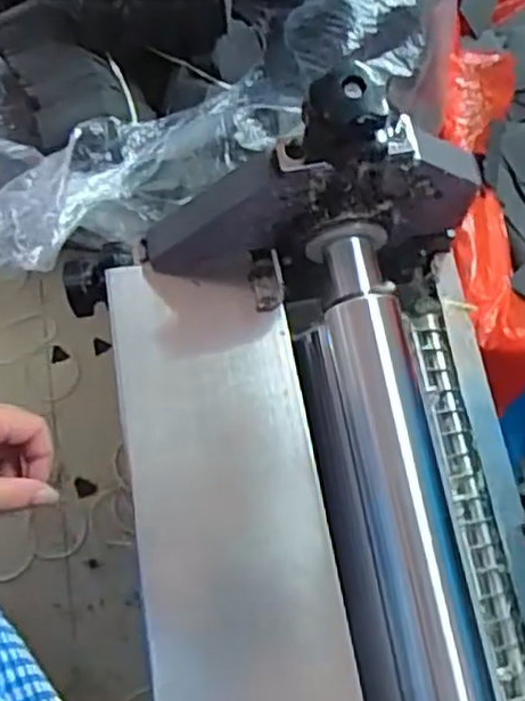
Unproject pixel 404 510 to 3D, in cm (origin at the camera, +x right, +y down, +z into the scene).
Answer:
(8.5, 9.0, 44.7)

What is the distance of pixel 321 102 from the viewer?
0.331 metres

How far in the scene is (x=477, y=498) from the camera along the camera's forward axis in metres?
0.446

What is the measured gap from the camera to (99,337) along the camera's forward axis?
636mm

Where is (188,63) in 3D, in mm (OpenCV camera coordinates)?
(-52, -206, 519)

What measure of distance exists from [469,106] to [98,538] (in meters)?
0.436

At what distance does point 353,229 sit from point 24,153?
0.221 m

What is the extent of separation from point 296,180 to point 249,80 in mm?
187

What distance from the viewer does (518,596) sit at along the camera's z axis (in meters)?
0.437

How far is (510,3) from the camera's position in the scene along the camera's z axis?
0.641 metres

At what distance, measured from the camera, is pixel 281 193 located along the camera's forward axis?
39.1cm

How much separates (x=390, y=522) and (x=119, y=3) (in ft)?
1.184

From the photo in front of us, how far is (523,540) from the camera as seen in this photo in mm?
455

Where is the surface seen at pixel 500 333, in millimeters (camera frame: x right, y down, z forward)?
(164, -14, 506)

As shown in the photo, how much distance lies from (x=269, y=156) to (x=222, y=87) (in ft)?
0.550

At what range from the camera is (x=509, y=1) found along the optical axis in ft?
2.094

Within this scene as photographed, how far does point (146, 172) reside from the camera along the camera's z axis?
0.478 m

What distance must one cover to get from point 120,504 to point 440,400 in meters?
0.274
